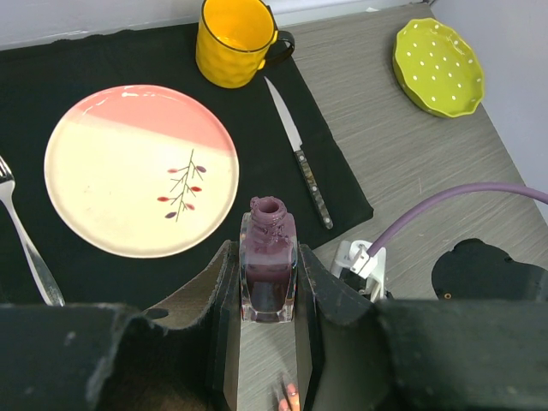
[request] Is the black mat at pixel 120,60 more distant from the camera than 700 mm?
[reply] Nope
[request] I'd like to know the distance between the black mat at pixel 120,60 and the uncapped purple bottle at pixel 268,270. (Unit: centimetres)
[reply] 40.9 cm
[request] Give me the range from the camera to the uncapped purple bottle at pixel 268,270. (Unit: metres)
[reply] 0.114 m
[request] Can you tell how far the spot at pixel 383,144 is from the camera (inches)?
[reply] 20.9 in
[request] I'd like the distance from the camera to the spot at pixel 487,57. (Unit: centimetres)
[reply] 63.3 cm
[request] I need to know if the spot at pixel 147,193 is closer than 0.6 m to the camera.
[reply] Yep
